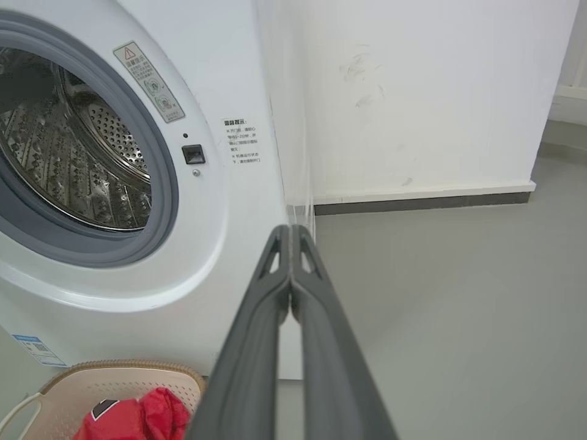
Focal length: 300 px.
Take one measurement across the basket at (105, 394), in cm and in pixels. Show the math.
Real size ≈ 29.2 cm
Endpoints: (4, 417), (198, 374)
Size in the image = √((198 − 4)² + (417 − 374)²) = 199 px
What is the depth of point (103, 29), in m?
0.278
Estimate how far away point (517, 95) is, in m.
0.768
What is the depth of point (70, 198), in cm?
66.6
